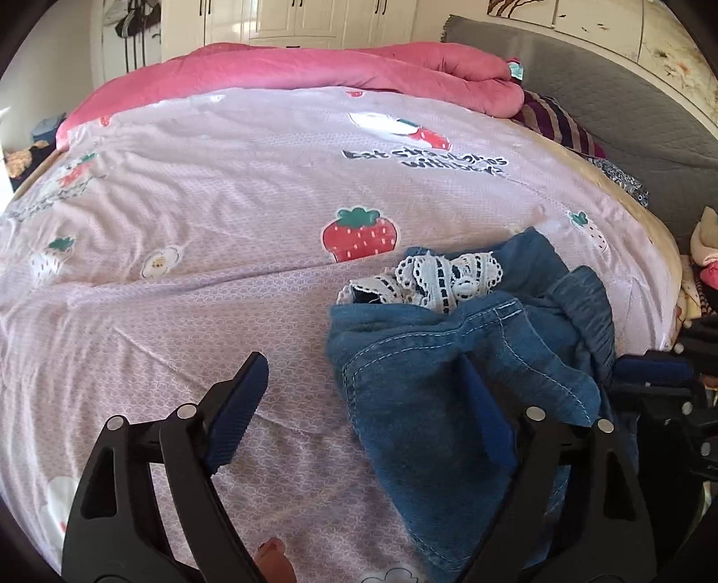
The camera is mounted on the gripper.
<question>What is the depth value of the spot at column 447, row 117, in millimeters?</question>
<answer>469 millimeters</answer>
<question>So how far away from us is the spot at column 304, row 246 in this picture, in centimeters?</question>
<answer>18.8 centimeters</answer>
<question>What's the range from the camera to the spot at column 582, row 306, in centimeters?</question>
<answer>10.6 centimeters</answer>
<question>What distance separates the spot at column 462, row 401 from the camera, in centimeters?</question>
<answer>9.2 centimeters</answer>
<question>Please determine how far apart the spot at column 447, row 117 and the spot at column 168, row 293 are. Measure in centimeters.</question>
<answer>56.5 centimeters</answer>
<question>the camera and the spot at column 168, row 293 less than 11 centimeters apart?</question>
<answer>no</answer>
